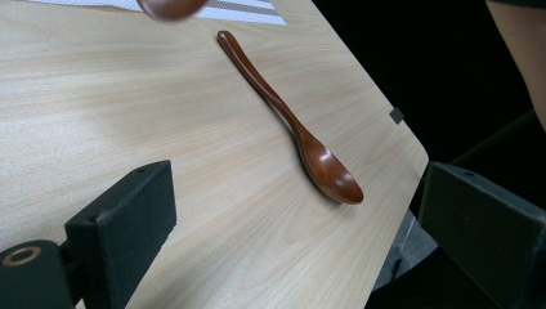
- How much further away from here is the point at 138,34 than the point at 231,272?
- ~4.5 cm.
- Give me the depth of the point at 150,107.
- ~16.2 cm.
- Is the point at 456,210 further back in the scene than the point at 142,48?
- Nope.
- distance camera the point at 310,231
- ~19.1 cm.
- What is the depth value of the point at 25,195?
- ~10.7 cm.
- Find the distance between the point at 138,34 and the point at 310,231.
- ~17.7 cm.
